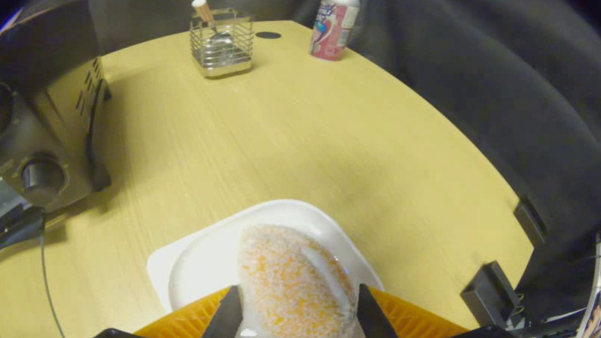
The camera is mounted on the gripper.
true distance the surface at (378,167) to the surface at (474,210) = 5.8 inches
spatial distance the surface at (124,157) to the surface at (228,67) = 8.3 inches
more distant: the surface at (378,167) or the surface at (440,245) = the surface at (378,167)
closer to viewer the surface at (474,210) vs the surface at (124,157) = the surface at (124,157)
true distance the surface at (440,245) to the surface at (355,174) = 4.8 inches
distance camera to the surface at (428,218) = 8.8 inches
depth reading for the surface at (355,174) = 9.5 inches
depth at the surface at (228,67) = 12.9 inches
